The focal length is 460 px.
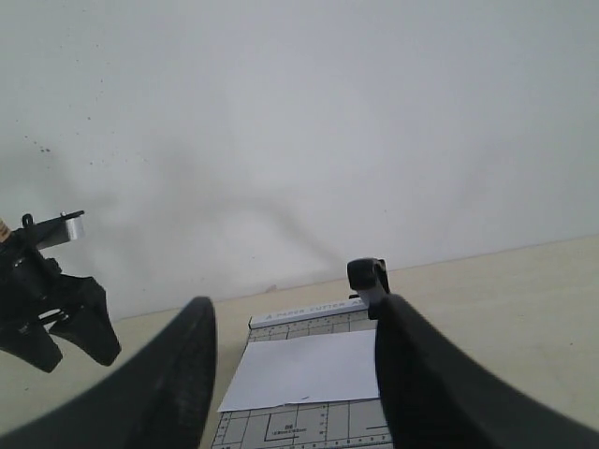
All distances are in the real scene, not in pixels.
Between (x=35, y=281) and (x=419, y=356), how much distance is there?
1.344ft

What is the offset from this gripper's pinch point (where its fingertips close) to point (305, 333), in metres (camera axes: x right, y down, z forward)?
(0.010, 0.128, 0.451)

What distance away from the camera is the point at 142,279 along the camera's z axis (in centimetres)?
80.3

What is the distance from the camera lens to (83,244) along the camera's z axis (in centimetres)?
79.1

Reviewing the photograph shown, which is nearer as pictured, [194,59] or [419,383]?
[419,383]

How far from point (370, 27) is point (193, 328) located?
58.2 cm

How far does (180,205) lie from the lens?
29.18 inches

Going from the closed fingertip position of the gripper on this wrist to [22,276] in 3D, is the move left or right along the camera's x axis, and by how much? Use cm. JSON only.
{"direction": "left", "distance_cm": 23.6}

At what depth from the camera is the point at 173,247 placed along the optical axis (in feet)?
2.533

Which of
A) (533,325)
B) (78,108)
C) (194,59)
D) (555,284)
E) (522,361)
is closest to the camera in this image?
(522,361)

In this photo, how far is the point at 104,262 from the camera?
2.624 feet

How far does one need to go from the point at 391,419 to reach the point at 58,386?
720mm

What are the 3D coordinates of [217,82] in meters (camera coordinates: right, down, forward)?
(-0.115, -0.174, 0.659)

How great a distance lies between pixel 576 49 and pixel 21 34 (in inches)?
29.66

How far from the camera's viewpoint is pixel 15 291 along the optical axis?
393mm

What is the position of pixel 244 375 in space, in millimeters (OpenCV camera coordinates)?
(-61, 195, 527)

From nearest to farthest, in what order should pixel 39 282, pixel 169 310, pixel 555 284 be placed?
pixel 39 282, pixel 555 284, pixel 169 310

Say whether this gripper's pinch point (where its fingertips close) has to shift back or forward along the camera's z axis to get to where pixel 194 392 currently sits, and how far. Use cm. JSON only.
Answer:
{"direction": "back", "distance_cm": 2.4}

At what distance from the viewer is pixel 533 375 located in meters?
0.463

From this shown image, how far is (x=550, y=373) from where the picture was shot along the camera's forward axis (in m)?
0.458

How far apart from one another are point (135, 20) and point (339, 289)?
1.608 ft

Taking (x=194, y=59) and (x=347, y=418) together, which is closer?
(x=347, y=418)

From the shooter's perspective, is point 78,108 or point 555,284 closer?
point 555,284

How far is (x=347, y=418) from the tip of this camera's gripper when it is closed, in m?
0.350

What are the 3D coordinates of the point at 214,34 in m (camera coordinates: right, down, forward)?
(-0.114, -0.233, 0.634)

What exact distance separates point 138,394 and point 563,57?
668 mm

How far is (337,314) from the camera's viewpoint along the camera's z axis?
1.937ft
